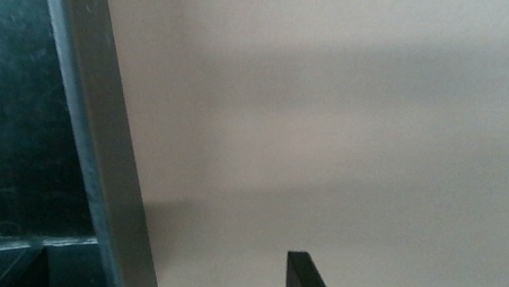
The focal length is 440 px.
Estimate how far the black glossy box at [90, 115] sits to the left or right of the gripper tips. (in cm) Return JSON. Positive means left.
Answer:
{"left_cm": 1.9}
